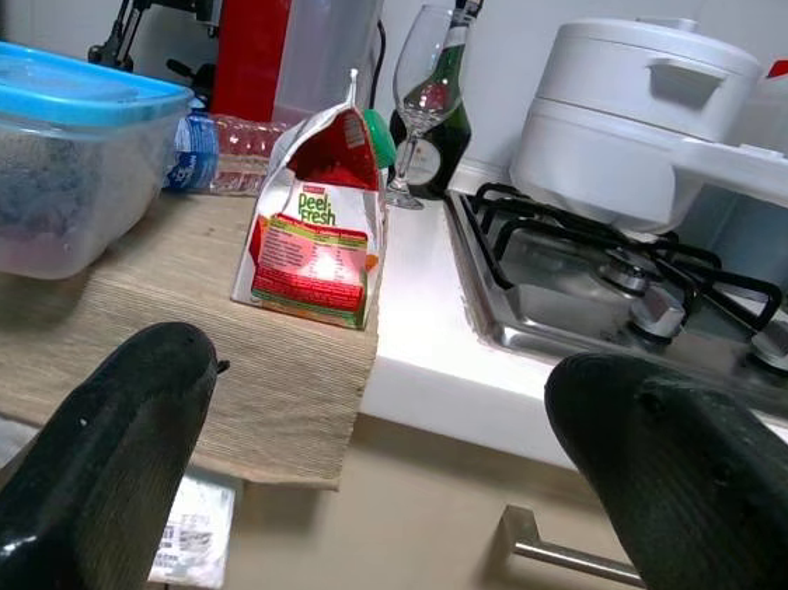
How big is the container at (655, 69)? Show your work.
Physical size ~ 17.4 cm
Opposite edges: (554, 43), (749, 94)
Apparent size = sqrt((749 - 554)**2 + (94 - 43)**2) = 202 px
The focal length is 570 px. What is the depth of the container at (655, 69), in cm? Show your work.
Depth = focal length * physical size / apparent size = 570 * 17.4 / 202 = 49.1 cm
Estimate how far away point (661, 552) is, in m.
0.074
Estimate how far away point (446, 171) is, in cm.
67.1
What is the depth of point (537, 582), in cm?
32.6
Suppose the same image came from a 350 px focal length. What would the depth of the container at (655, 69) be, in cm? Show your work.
Depth = focal length * physical size / apparent size = 350 * 17.4 / 202 = 30.1 cm
